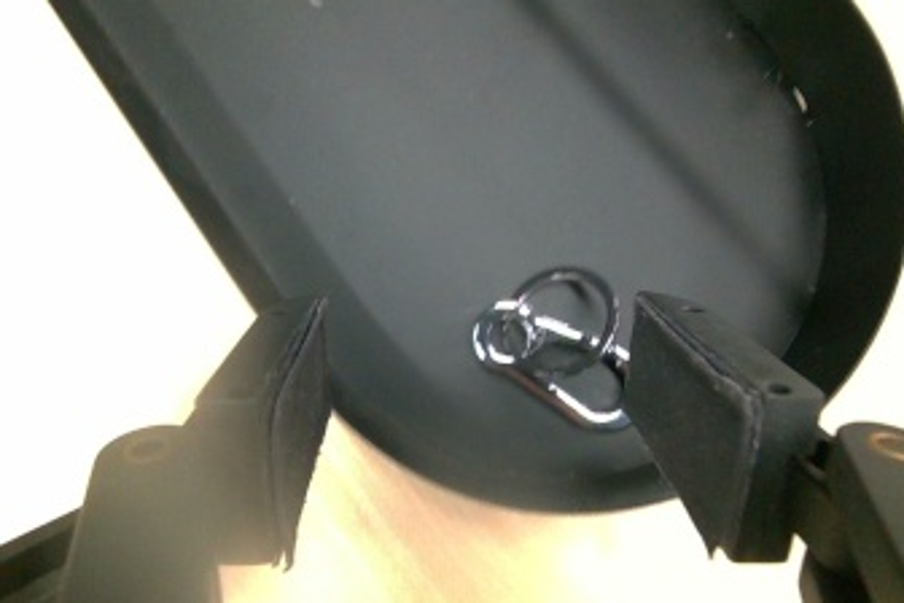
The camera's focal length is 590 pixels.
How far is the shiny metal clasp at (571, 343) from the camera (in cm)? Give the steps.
Real size ≈ 3.6 cm
Endpoints: (538, 395), (608, 287)
Apparent size = √((608 − 538)² + (395 − 287)²) = 129 px
Distance from the camera = focal length × real size / apparent size = 590 × 3.6 / 129 = 16.5 cm
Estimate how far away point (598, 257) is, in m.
0.162
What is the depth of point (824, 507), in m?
0.065
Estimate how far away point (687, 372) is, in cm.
8.4
